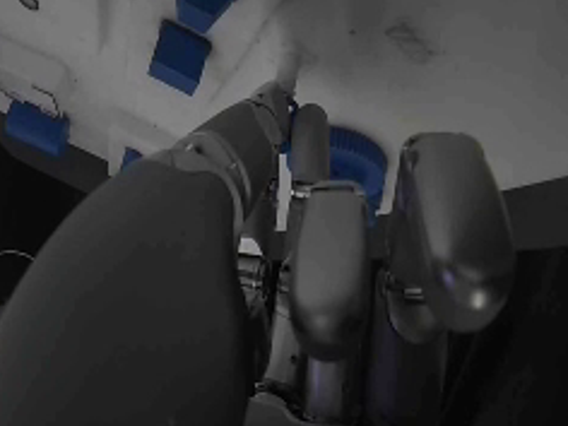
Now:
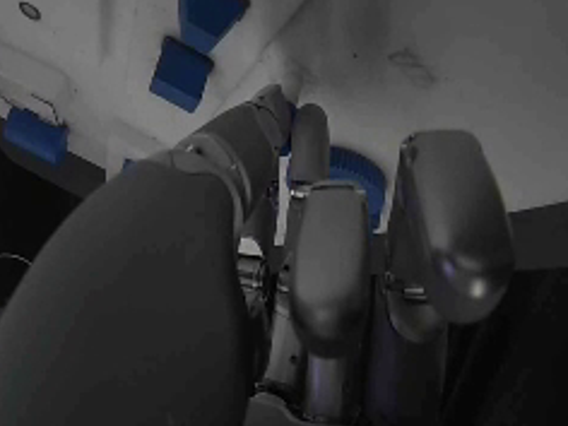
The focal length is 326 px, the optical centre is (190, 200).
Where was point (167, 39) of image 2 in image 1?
[164, 22]
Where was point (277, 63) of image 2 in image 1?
[275, 42]
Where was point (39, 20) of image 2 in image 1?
[38, 10]
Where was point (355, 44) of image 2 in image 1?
[351, 21]
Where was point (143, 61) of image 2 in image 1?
[141, 46]
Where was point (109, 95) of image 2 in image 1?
[109, 83]
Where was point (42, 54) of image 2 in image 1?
[41, 45]
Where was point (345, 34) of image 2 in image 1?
[341, 11]
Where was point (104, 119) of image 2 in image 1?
[105, 108]
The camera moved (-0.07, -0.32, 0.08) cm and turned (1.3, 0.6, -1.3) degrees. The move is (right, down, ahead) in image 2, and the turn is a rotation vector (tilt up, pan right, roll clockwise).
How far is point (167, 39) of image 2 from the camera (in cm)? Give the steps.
Match in image 1: (164, 22)
Lens distortion: too large to triangulate
Depth ≈ 12.5 cm
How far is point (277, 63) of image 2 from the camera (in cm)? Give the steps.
Match in image 1: (275, 42)
Lens distortion: too large to triangulate
Depth ≈ 12.4 cm
